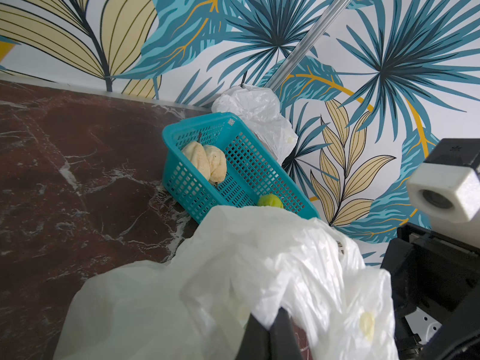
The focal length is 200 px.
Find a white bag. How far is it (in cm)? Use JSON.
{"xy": [253, 103], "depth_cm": 67.6}
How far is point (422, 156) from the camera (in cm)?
65.3
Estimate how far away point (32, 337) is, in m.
0.184
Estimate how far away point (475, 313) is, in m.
0.124
